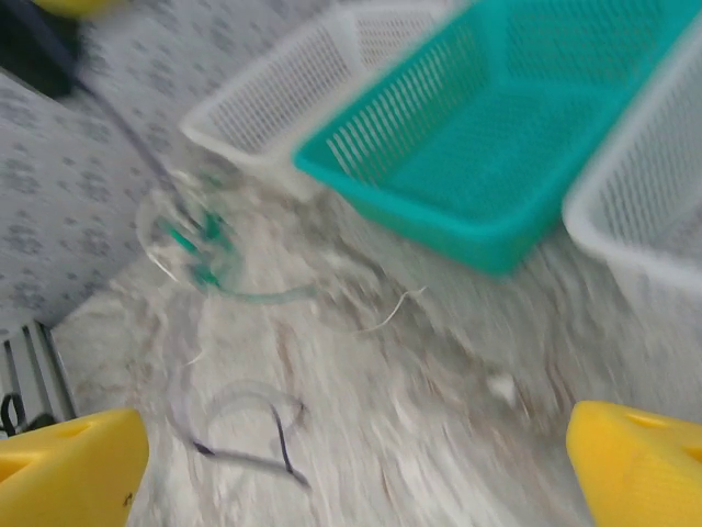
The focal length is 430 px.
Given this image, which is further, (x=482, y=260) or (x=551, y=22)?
(x=551, y=22)

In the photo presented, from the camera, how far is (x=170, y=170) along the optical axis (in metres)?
0.679

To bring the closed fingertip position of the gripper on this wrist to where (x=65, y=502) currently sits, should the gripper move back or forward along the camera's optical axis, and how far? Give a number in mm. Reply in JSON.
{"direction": "back", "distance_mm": 23}

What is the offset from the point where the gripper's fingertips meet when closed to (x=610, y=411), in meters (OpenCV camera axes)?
(0.050, -0.006, -0.010)

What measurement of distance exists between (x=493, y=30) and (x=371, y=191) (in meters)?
0.337

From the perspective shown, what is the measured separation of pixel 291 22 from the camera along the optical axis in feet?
2.351

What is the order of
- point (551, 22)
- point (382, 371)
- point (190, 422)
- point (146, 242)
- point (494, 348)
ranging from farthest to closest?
point (146, 242), point (551, 22), point (190, 422), point (382, 371), point (494, 348)

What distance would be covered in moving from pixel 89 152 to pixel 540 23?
0.609m

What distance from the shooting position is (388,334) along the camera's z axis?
1.265ft

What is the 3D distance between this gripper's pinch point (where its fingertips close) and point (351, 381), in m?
0.283

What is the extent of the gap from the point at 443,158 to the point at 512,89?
14.6cm

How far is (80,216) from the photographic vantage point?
619mm

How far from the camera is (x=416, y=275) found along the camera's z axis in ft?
1.370

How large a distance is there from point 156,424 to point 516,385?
33.5cm

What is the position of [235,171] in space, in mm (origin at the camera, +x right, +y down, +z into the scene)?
(-189, -149, 690)

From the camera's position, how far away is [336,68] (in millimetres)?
729

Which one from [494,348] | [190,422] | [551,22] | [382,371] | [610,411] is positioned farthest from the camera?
[551,22]

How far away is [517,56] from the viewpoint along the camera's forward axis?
0.538 meters

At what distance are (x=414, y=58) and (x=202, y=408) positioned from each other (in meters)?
0.442

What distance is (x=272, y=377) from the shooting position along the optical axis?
0.401 meters

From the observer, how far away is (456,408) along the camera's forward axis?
321 mm

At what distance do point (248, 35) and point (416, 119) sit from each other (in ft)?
1.141

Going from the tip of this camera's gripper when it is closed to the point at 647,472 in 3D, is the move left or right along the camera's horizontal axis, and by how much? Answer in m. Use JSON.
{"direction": "right", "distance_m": 0.048}

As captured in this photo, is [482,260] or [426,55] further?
[426,55]

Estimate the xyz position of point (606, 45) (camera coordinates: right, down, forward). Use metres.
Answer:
(0.274, -0.236, 0.459)

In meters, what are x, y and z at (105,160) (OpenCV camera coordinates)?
(-0.356, -0.149, 0.614)

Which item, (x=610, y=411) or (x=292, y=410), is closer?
(x=610, y=411)
